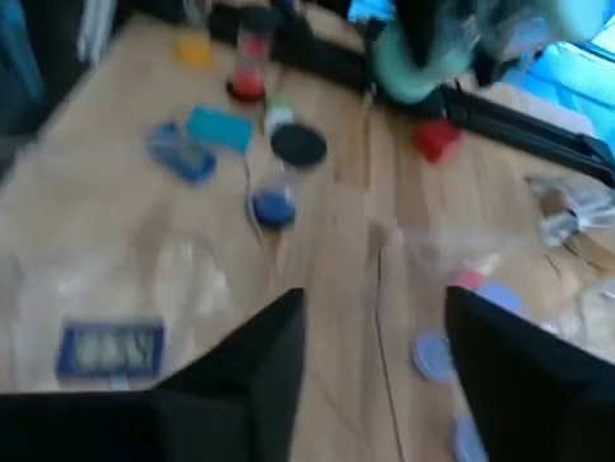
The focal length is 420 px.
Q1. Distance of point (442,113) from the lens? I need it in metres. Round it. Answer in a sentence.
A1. Along the camera's viewing axis, point (442,113) is 0.57 m out.

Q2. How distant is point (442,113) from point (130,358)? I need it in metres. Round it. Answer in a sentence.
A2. A string stretched from point (130,358) to point (442,113) would measure 0.49 m.

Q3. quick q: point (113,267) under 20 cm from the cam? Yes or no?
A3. No

